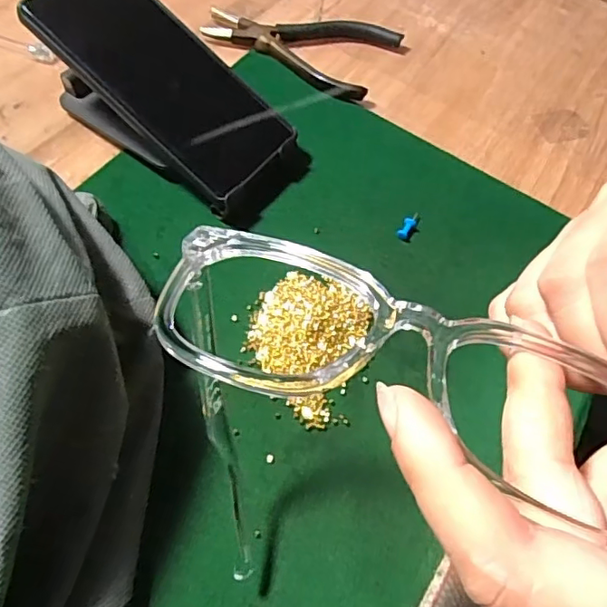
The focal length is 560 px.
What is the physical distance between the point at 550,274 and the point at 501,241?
0.200 m

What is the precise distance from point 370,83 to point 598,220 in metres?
0.281

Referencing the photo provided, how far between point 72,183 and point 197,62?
4.25 inches

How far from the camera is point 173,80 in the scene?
324mm

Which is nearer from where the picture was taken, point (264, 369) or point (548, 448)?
point (548, 448)

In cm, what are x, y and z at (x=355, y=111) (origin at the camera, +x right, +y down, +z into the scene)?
(3.7, -13.5, 38.8)

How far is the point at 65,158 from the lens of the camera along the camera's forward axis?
13.82 inches

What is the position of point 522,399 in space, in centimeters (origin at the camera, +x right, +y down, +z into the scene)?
(5.5, 2.4, 14.3)

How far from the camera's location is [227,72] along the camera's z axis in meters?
0.342

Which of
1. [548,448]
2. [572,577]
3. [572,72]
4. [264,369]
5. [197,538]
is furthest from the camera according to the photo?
[572,72]

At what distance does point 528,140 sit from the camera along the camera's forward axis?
39.4cm

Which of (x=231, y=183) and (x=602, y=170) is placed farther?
(x=602, y=170)

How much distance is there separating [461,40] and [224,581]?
1.348ft

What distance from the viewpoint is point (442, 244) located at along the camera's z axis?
34.3 cm

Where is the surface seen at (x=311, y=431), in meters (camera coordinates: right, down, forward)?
(0.004, 0.063, 0.283)

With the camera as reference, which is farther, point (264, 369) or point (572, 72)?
point (572, 72)

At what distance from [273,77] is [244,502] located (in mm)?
294

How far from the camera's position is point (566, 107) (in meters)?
0.413

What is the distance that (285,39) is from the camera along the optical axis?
16.19 inches

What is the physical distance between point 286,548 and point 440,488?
16.8 centimetres

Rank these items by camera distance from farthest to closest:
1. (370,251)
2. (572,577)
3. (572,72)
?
(572,72)
(370,251)
(572,577)

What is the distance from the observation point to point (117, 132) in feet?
1.143

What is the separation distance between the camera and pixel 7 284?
0.187 m
